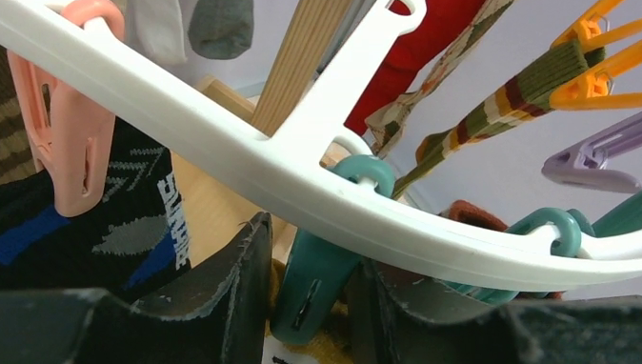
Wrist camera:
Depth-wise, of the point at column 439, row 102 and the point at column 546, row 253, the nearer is the point at column 546, row 253.
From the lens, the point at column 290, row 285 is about 10.6 cm away.
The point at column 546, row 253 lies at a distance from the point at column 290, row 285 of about 6.1 cm.
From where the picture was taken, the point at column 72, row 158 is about 10.6 cm away.
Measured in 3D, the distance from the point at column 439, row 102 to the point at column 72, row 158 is 62.0 cm.
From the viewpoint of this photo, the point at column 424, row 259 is 8.6 cm away.
